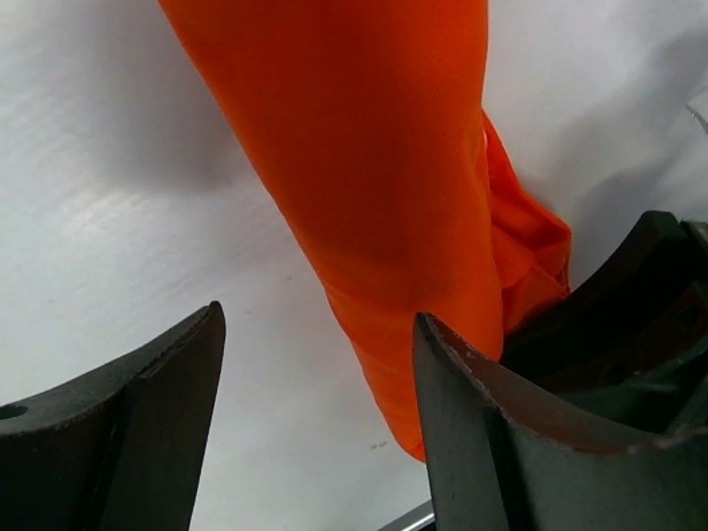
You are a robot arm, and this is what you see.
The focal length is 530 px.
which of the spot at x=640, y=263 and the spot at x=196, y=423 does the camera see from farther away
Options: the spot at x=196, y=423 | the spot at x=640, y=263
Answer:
the spot at x=640, y=263
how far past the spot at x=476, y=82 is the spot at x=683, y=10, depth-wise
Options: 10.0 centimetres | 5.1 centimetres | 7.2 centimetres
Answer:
5.1 centimetres
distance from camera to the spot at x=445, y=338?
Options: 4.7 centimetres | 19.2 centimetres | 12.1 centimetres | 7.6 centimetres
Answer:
12.1 centimetres
